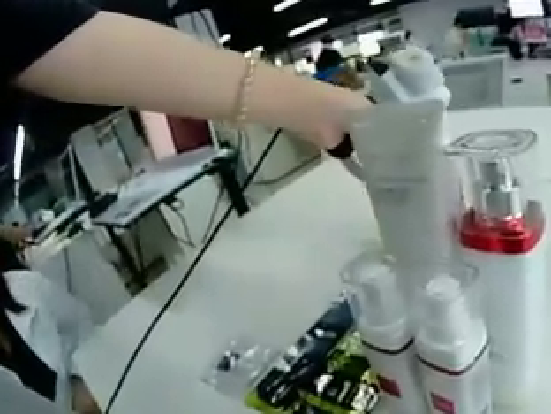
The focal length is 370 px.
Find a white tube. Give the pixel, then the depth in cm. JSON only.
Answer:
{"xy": [408, 179], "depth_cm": 17.3}

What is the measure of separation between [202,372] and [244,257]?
240mm

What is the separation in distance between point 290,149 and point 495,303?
3.699 metres

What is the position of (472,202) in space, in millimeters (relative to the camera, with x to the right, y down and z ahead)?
(89, -5, 155)

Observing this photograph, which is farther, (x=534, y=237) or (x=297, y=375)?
(x=297, y=375)

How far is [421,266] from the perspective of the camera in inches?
7.24

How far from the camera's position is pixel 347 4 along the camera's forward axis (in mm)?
4717

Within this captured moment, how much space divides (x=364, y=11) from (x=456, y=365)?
5522 millimetres

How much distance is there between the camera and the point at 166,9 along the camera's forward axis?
57.2cm

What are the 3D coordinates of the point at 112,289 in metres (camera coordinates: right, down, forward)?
(-0.875, 0.377, 1.805)

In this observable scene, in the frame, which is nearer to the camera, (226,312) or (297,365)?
(297,365)

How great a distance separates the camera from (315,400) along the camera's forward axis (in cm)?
25.0

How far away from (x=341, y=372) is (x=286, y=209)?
45.1cm

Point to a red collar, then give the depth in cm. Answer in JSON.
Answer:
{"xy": [500, 236], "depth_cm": 14.1}

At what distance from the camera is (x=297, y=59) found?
16.494 ft

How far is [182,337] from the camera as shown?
42.6cm

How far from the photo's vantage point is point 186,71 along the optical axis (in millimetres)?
327

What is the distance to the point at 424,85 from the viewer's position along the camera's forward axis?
1.085 ft

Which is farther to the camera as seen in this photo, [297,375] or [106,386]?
[106,386]
